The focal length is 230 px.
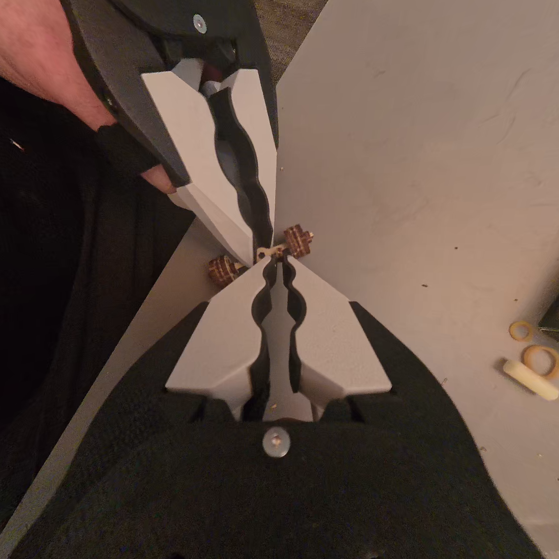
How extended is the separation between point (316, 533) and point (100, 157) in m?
0.254

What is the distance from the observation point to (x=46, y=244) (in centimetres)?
16.2

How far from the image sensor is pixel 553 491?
0.457ft

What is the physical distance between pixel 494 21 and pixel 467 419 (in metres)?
0.284

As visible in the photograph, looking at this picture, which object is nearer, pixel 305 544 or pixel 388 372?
pixel 305 544

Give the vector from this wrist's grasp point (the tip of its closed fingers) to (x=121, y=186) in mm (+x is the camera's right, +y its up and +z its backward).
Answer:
(-127, 59, -35)

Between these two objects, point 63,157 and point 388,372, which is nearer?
point 388,372

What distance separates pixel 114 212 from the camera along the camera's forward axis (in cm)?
18.6

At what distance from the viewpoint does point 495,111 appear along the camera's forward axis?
0.548 ft

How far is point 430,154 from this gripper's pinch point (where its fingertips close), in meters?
0.132

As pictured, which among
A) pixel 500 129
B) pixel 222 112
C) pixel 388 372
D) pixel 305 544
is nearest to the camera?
pixel 305 544

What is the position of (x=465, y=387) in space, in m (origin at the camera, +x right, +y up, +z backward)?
(0.119, -0.070, -0.150)

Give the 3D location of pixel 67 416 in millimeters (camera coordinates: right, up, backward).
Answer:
(-159, -103, -176)

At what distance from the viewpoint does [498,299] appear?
0.506ft

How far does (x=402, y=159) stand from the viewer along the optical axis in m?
0.170

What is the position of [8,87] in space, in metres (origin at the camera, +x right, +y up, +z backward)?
(-0.181, 0.128, -0.157)

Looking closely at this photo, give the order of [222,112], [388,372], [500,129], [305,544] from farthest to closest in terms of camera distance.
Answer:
[500,129] > [222,112] > [388,372] > [305,544]

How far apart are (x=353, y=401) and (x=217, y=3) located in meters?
0.164

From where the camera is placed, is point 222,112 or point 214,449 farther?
point 222,112

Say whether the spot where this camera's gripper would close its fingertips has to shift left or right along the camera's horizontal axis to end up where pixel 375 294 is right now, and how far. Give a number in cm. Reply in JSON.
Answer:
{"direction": "right", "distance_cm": 6.6}

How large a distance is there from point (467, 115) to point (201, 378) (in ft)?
0.780

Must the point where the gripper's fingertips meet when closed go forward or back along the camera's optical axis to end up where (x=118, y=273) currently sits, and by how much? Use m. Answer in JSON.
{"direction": "forward", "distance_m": 0.029}

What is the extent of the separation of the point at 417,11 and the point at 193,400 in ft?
0.970

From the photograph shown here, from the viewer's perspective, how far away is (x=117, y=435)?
2.11 inches

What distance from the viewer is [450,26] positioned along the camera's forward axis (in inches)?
6.96

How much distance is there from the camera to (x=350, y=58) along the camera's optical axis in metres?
0.182

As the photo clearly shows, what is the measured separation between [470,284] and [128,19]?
21.8 centimetres
